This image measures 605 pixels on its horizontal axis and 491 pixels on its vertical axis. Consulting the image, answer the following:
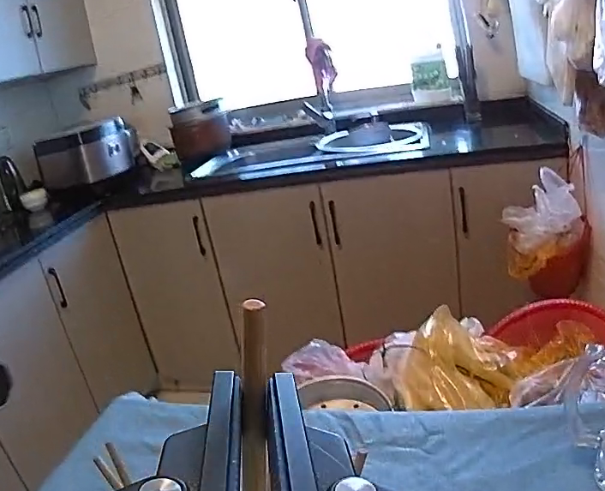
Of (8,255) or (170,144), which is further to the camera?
(170,144)

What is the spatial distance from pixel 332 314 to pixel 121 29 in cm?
141.7

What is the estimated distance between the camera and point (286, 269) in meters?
1.58

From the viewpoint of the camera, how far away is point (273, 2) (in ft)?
6.25

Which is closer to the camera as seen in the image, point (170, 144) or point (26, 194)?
point (26, 194)

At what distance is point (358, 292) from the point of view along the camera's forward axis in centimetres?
156.0

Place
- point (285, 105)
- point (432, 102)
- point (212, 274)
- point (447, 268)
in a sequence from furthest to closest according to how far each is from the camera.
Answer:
point (285, 105) → point (432, 102) → point (212, 274) → point (447, 268)

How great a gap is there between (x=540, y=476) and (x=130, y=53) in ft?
6.76

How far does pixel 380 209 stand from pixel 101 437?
1033 mm

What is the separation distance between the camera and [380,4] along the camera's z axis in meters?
1.81

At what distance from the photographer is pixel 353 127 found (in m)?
1.78

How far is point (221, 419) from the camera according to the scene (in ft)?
0.32

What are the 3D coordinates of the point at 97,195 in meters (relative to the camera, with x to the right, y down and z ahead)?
(-0.686, -0.169, 1.671)

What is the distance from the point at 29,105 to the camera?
77.63 inches

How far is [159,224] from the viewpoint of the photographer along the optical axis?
161.4 centimetres

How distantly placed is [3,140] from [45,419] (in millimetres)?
1172

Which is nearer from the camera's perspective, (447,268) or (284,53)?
(447,268)

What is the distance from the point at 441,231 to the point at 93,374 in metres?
1.13

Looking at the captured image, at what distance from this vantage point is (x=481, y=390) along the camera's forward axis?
2.652 feet

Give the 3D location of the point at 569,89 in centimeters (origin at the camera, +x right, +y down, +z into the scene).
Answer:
(50.2, -28.6, 85.9)

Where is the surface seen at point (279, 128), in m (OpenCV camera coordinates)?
(-0.082, -0.441, 1.961)

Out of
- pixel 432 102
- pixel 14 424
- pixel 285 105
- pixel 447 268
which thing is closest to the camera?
pixel 14 424

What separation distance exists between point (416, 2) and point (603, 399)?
5.580ft
